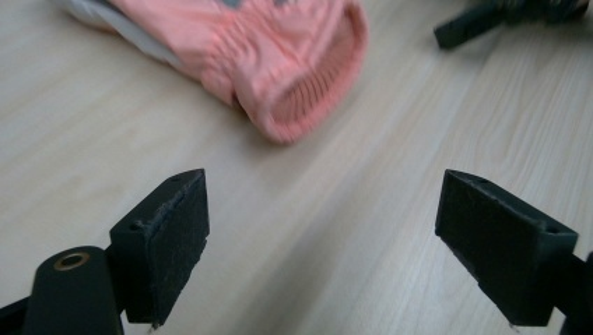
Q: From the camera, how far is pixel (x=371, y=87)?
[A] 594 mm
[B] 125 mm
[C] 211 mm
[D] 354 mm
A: [C]
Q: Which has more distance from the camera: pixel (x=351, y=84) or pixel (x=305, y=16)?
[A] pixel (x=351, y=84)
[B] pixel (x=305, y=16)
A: [A]
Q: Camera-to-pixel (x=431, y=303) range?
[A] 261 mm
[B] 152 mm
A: [B]
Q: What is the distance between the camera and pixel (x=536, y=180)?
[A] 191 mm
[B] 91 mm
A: [A]
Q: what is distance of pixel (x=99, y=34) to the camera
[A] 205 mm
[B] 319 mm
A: [A]
